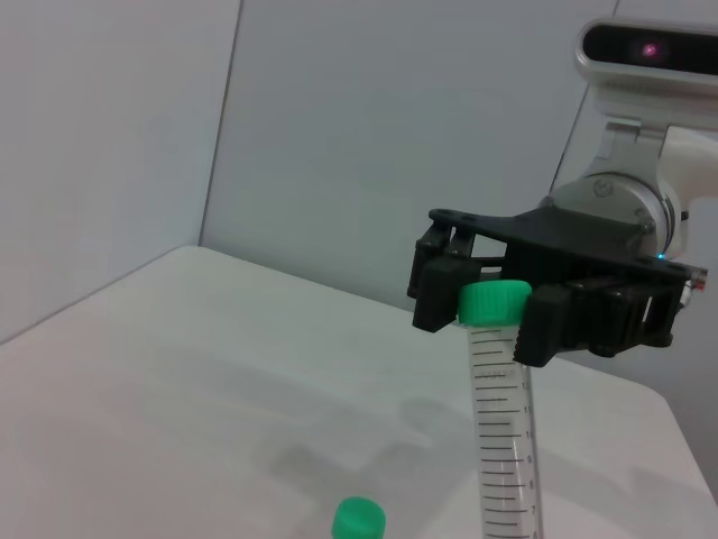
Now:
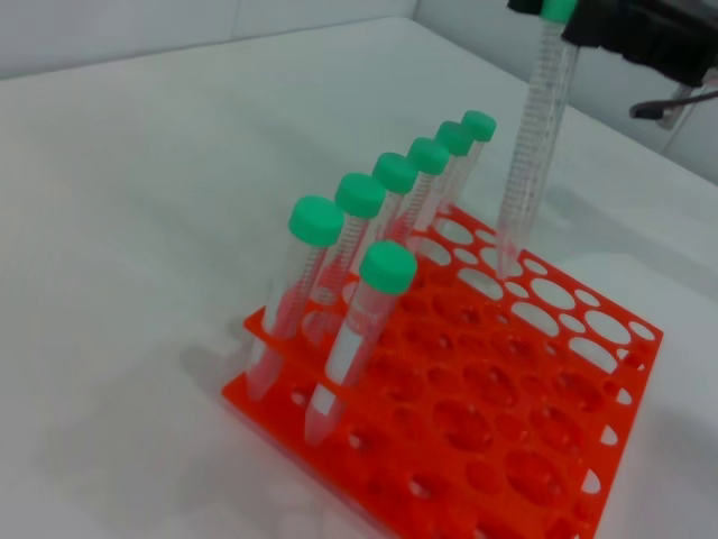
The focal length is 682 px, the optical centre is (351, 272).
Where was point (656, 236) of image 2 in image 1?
[547, 464]
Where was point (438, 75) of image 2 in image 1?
[247, 313]
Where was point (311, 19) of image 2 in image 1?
[74, 288]
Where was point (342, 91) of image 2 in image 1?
[134, 385]
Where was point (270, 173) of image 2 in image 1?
out of view
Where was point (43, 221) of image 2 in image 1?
out of view
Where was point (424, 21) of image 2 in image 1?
[213, 241]
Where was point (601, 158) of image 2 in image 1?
[450, 367]
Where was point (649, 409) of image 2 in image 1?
out of view
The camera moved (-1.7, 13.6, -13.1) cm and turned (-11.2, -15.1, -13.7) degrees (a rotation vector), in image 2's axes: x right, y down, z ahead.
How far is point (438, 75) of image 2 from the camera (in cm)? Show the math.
Match in image 1: (247, 313)
Lens distortion: small
Without the rotation = (247, 313) rotated by (11.2, 15.1, 13.7) degrees = (436, 175)
Disparity in y = 175 − 75 = 100 px
Pixels from centre = 175 − 272 = -97 px
Depth = (focal length × move down − pixels from centre × move ahead) ÷ disparity = (682 × 13.6 − (-97) × (-13.1)) ÷ 100 = (9275.2 − 1270.7) ÷ 100 = 8004.5 ÷ 100 = 80.0 cm
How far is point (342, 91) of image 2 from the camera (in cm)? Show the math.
Match in image 1: (134, 385)
Lens distortion: small
Without the rotation = (134, 385) rotated by (11.2, 15.1, 13.7) degrees = (317, 218)
Disparity in y = 218 − 91 = 127 px
Pixels from centre = 218 − 272 = -54 px
Depth = (focal length × move down − pixels from centre × move ahead) ÷ disparity = (682 × 13.6 − (-54) × (-13.1)) ÷ 127 = (9275.2 − 707.4) ÷ 127 = 8567.8 ÷ 127 = 67.5 cm
